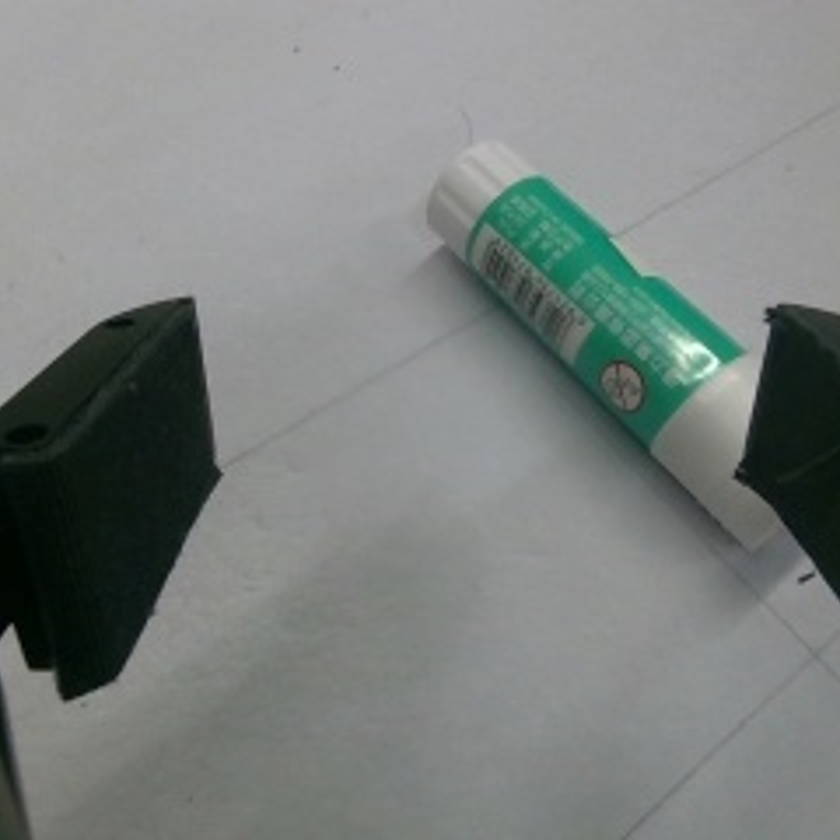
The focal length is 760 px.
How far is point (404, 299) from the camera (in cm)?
16.8
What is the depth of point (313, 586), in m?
0.135
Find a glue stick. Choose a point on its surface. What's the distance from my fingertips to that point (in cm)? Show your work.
Where the fingertips would meet: at (464, 387), depth ≈ 10.8 cm
Glue stick: at (645, 348), depth ≈ 13.6 cm
Forward = object depth − fingertip depth = 13.6 − 10.8 = 2.8 cm
Right of the fingertips ≈ 3.4 cm
Down from the fingertips ≈ -0.8 cm
Total distance = √(forward² + right² + down²) = √(2.8² + 3.4² + (-0.8)²) = 4.5 cm
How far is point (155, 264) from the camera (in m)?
0.171
